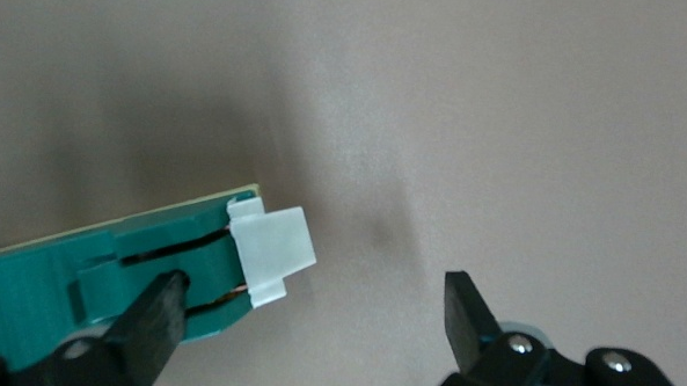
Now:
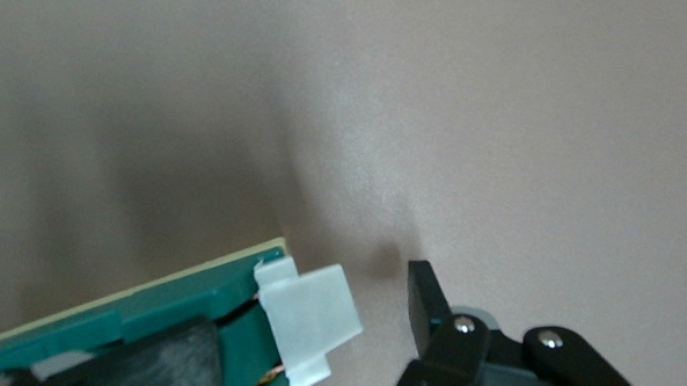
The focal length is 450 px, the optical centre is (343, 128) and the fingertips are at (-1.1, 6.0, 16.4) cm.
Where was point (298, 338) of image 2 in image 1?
[260, 263]
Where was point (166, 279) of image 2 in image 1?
[153, 211]
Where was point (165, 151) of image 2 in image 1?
[158, 103]
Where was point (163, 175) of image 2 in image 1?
[156, 124]
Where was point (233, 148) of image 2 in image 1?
[218, 105]
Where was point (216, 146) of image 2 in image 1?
[203, 101]
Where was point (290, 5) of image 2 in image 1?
out of view
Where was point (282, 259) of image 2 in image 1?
[252, 198]
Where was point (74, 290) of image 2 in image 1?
[76, 216]
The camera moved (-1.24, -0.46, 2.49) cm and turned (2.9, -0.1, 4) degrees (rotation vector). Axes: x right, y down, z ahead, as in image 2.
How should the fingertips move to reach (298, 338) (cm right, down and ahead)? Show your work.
Match in image 1: (260, 263)
Lens distortion: small
Without the rotation = (260, 263) rotated by (-2.9, 0.1, -4) degrees = (270, 294)
Parallax in y = 294 − 338 = -44 px
Pixels from centre = 294 − 128 = 166 px
Depth = (focal length × move down − pixels from centre × move ahead) ÷ parallax = (450 × (-0.46) − 166 × 2.49) ÷ (-44) = (-207 − 413.34) ÷ (-44) = -620.34 ÷ (-44) = 14.1 cm
Right of the camera = (x − centre x) × depth ÷ focal length = (298 − 343) × 14.1 ÷ 450 = -1.4 cm
Down from the camera = (y − centre y) × depth ÷ focal length = (338 − 128) × 14.1 ÷ 450 = 6.6 cm
From the fingertips = (right, down, depth) − fingertips = (-1.4, 6.6, 14.1) − (-1.1, 6.0, 16.4) = (-0.3, 0.6, -2.3) cm
If I closed now, would that point be between the fingertips? yes
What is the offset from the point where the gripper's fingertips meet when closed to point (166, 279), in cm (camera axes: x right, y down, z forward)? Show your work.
Match in image 1: (153, 211)
Lens distortion: small
Without the rotation = (153, 211) rotated by (-2.9, 0.1, -4) degrees = (159, 248)
Parallax in y = 248 − 279 = -31 px
Pixels from centre = 248 − 128 = 120 px
Depth = (focal length × move down − pixels from centre × move ahead) ÷ parallax = (450 × (-0.46) − 120 × 2.49) ÷ (-31) = (-207 − 298.8) ÷ (-31) = -505.8 ÷ (-31) = 16.3 cm
Right of the camera = (x − centre x) × depth ÷ focal length = (166 − 343) × 16.3 ÷ 450 = -6.4 cm
Down from the camera = (y − centre y) × depth ÷ focal length = (279 − 128) × 16.3 ÷ 450 = 5.5 cm
From the fingertips = (right, down, depth) − fingertips = (-6.4, 5.5, 16.3) − (-1.1, 6.0, 16.4) = (-5.3, -0.5, -0.1) cm
If I closed now, would that point be between the fingertips? no
